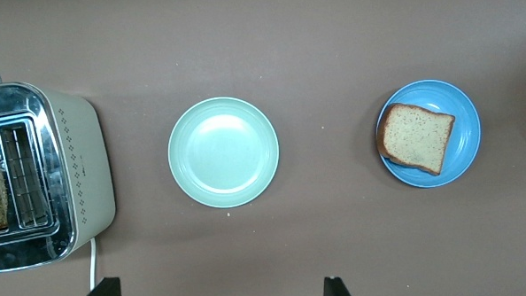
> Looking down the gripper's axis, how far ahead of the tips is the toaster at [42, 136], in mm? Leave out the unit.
288
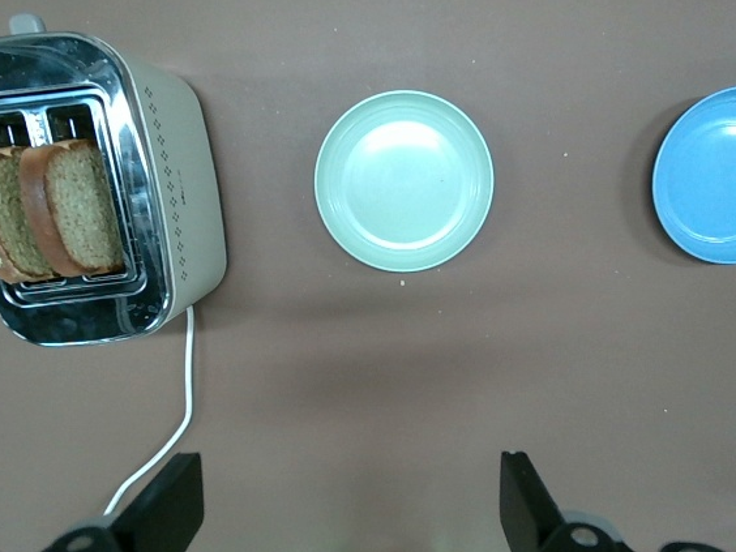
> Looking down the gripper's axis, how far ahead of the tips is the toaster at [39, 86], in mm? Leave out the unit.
236
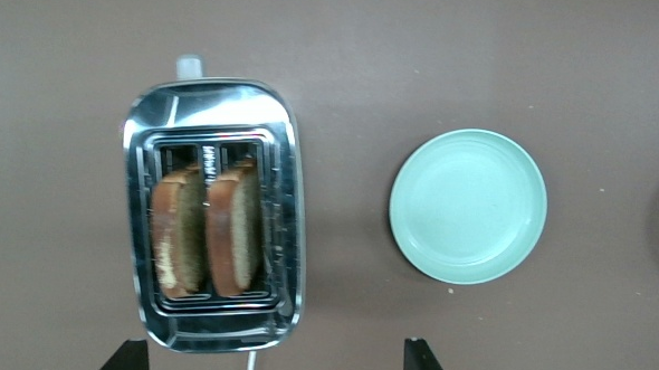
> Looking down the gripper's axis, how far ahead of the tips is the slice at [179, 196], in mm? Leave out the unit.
195
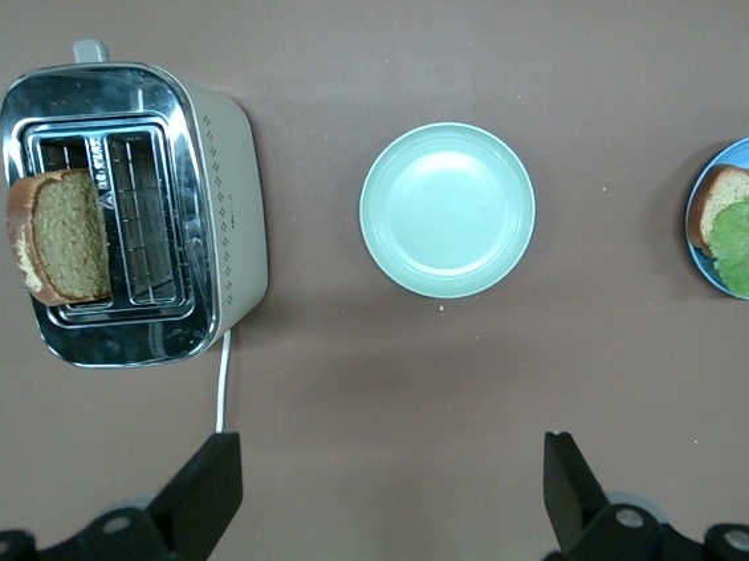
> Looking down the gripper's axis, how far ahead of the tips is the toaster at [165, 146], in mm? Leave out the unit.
251
